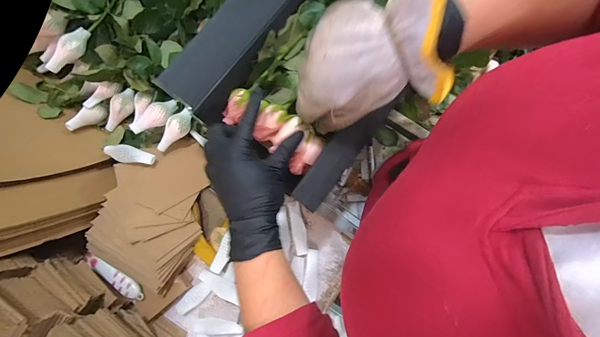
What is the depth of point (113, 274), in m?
0.47
